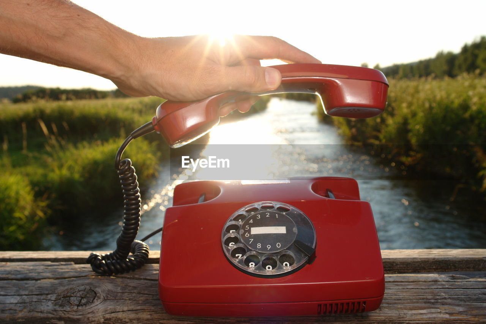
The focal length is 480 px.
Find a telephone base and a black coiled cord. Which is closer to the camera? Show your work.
Telephone base: at (273, 308), depth ≈ 37.9 cm
Black coiled cord: at (130, 220), depth ≈ 48.3 cm
Comparison: 37.9 < 48.3
Closer: telephone base
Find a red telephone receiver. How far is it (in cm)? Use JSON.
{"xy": [296, 79], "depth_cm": 46.7}
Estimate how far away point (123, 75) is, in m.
0.415
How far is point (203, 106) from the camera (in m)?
0.449
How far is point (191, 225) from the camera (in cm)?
41.7
